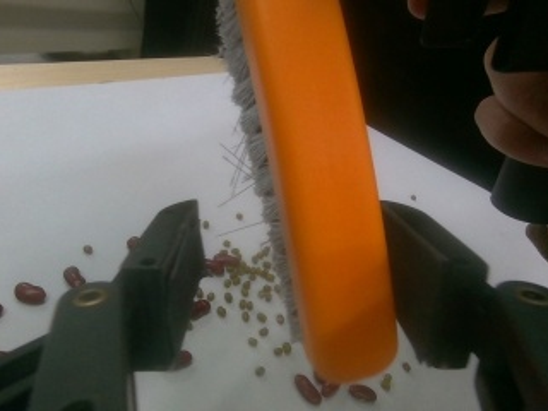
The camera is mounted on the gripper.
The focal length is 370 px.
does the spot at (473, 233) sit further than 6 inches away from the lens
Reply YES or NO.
YES
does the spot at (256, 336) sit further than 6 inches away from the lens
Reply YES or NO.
YES
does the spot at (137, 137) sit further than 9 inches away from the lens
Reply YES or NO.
YES
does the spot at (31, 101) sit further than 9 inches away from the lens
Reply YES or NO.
YES
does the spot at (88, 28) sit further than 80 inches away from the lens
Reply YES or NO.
NO
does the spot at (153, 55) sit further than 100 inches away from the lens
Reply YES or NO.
NO
